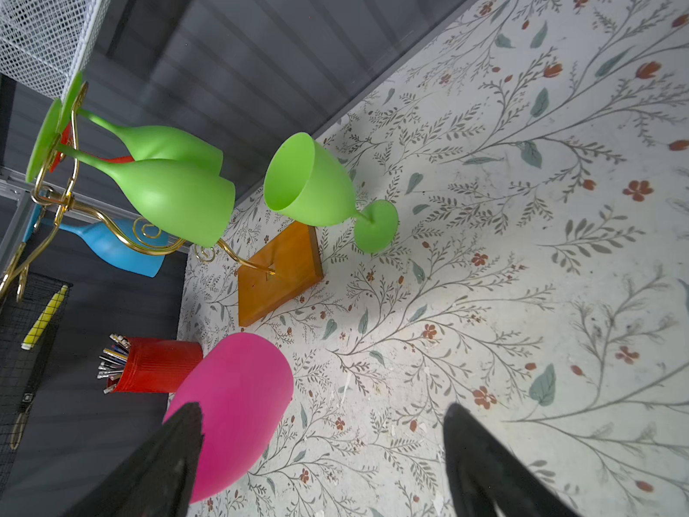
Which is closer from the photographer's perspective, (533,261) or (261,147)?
(533,261)

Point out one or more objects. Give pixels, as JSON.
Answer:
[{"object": "wine glass rack", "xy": [279, 268]}]

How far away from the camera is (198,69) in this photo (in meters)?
0.474

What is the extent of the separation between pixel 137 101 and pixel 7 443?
25.37 inches

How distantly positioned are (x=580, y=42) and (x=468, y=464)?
403 millimetres

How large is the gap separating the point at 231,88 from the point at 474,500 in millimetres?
606

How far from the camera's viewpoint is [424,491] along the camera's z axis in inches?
11.76

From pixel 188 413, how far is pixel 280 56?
540 millimetres

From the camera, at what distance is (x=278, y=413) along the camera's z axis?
0.231 meters

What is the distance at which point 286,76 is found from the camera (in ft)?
1.669

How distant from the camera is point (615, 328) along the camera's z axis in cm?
24.6

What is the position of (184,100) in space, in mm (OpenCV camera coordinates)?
(-302, -277, 518)

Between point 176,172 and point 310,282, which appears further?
point 310,282

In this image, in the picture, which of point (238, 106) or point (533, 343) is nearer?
point (533, 343)

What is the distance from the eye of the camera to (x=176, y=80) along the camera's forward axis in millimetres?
485

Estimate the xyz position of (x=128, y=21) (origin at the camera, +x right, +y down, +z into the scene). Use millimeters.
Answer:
(-321, -330, 401)

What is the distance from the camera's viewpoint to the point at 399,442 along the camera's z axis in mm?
326

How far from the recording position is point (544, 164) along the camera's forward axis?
0.307 metres
